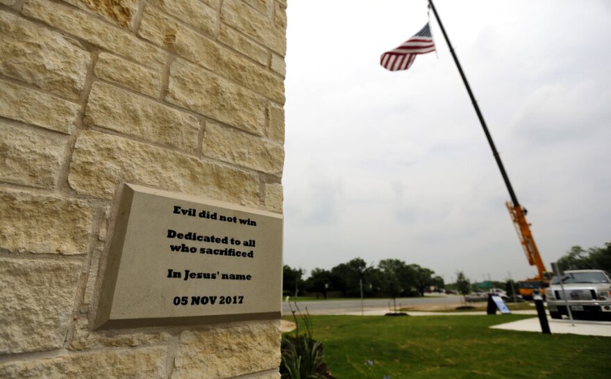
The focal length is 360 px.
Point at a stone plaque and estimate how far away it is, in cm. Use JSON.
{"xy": [190, 262], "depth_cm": 78.4}
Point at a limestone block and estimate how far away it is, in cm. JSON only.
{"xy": [153, 170], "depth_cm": 79.1}
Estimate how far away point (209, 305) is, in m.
0.786
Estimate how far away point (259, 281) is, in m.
0.820
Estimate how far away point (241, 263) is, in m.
0.812
